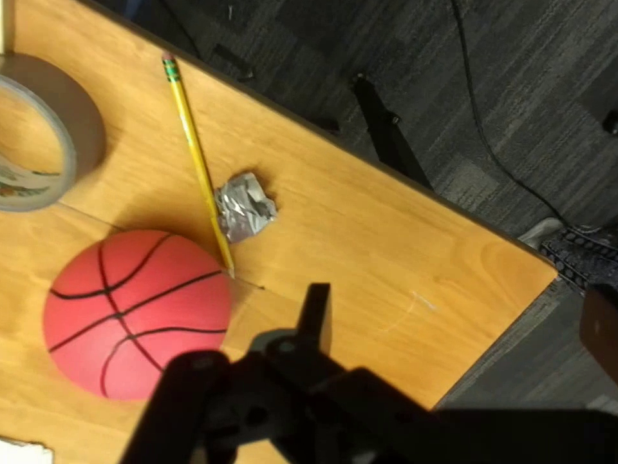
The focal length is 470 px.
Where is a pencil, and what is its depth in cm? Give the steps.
Pixel: (196, 154)
Opposite edges: (167, 54), (234, 277)
Span in pixels = √((234 - 167)² + (277 - 54)²) = 233 px
Physical span ≈ 17.7 cm
Depth = focal length × physical span / span in pixels = 470 × 17.7 / 233 = 35.7 cm
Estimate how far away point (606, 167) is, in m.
1.534
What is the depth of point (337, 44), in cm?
127.4
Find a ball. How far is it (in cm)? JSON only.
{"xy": [138, 316], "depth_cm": 30.8}
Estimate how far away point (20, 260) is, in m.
0.376
